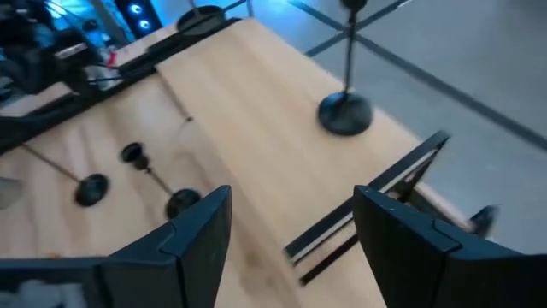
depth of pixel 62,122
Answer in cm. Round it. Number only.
66

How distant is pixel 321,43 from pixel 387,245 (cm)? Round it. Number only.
214

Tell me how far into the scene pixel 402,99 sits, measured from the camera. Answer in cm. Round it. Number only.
158

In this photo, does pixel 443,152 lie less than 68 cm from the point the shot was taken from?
No

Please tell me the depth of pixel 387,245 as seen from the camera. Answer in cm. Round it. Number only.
8

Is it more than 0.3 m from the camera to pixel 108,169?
Yes

